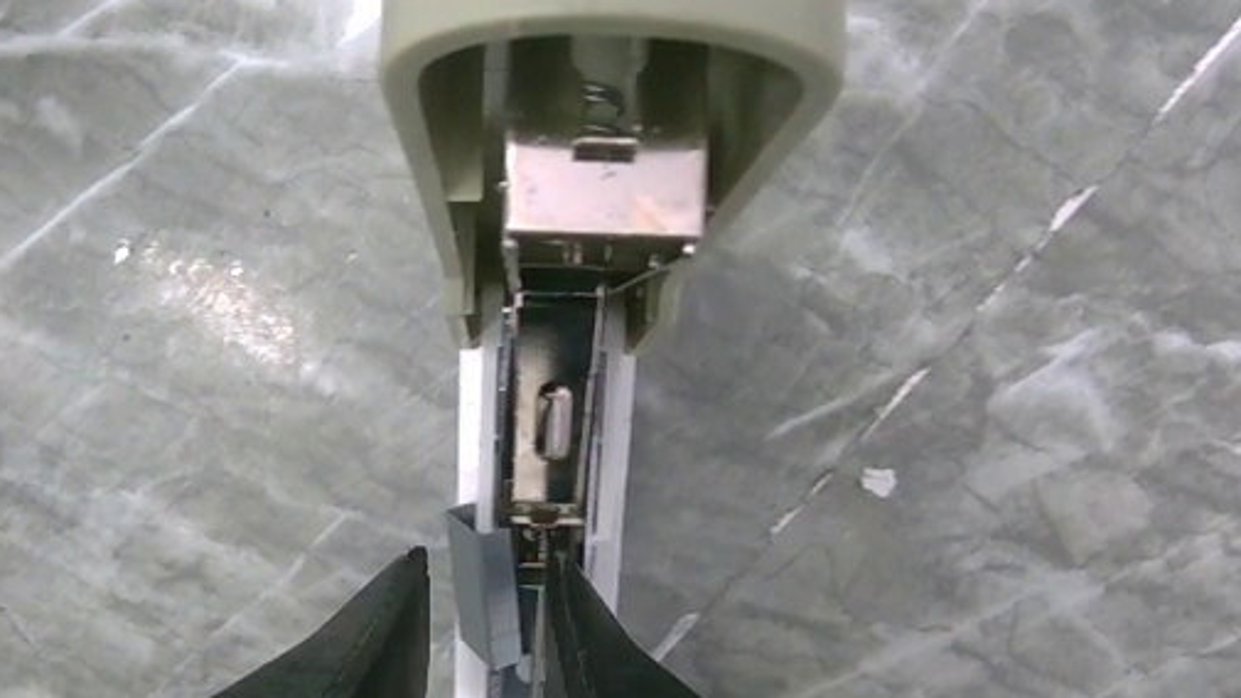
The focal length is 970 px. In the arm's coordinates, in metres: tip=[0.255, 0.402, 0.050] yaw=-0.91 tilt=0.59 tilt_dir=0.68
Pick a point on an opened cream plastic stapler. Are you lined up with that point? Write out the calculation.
Opened cream plastic stapler: at (610, 23)
Spot straight below the gripper: (483, 573)
Offset right in the picture ≈ 0.014 m
Offset up in the picture ≈ 0.068 m
Picture right, in the arm's axes = (cos(yaw), sin(yaw)) = (cos(-0.91), sin(-0.91)) = (0.614, -0.790)
Picture up, in the arm's axes = (-sin(yaw), cos(yaw)) = (0.790, 0.614)
Move = offset right × picture right + offset up × picture up = 0.014 × (0.614, -0.790) + 0.068 × (0.790, 0.614) = (0.062, 0.031) m
Goal = tip + move = (0.255, 0.402) + (0.062, 0.031) = (0.317, 0.433) m
Distance to move = √(0.062² + 0.031²) = 0.069 m
Lined up (within 0.02 m)? 0.069 ≥ 0.02, so no
